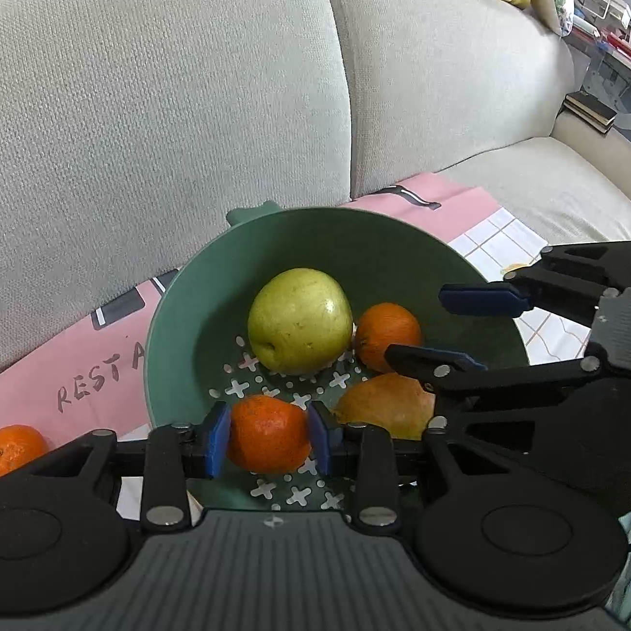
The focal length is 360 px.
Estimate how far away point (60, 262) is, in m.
0.240
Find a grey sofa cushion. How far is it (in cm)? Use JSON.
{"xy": [67, 147], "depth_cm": 20.1}
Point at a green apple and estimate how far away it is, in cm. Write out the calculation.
Pixel: (299, 325)
Opposite edges: (300, 268), (300, 374)
Apparent span = 374 - 268 = 106 px
Physical span ≈ 6.3 cm
Distance from the camera = focal length × physical span / apparent span = 360 × 6.3 / 106 = 21.4 cm
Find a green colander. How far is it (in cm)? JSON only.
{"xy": [199, 360], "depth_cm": 20.8}
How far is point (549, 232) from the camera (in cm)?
33.8
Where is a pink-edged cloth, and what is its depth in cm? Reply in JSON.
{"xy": [80, 382], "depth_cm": 22.8}
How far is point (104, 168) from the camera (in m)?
0.225
